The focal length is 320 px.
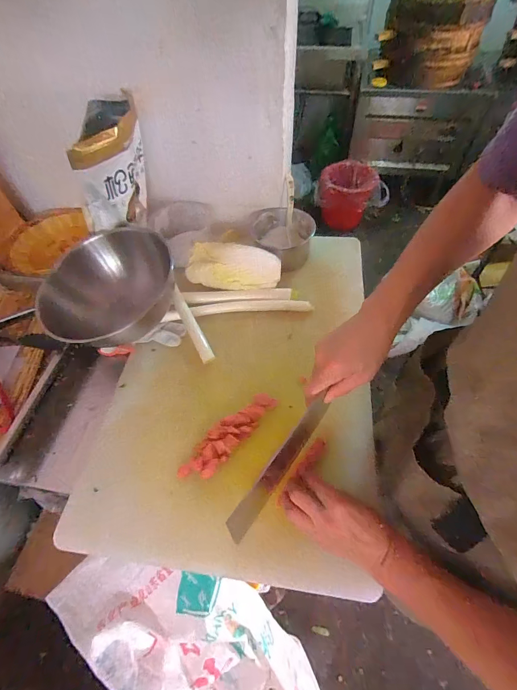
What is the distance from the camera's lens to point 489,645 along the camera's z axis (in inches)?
11.02

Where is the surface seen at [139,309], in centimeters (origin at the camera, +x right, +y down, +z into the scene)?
(-22.7, -6.8, 61.2)

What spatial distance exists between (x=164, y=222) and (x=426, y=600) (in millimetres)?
774

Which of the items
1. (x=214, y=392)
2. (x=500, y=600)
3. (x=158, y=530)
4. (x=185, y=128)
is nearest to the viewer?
(x=500, y=600)

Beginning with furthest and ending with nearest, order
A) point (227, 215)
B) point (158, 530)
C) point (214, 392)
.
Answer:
point (227, 215), point (214, 392), point (158, 530)

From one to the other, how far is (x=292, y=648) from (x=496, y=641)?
0.809 m

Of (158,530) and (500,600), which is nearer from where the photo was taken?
(500,600)

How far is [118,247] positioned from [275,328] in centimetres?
32.6

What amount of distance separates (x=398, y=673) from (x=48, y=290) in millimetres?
1350

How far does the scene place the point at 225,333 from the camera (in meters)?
0.590

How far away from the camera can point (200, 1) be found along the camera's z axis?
439 millimetres

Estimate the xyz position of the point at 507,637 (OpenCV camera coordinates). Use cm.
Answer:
(21.5, 25.2, 27.7)

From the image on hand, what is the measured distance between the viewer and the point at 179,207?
2.356 feet

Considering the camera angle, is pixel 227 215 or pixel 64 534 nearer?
pixel 64 534

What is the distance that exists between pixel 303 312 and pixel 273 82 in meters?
0.384

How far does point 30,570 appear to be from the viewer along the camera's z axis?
0.912 m

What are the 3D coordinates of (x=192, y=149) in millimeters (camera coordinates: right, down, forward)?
(-128, -381, 624)

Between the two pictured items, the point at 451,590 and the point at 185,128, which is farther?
the point at 185,128

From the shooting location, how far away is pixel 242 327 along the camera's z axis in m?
0.598

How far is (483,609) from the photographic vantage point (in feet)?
0.973

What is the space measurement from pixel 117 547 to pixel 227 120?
2.264 feet

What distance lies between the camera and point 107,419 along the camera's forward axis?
512 mm

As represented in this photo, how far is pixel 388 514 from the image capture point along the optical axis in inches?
15.95
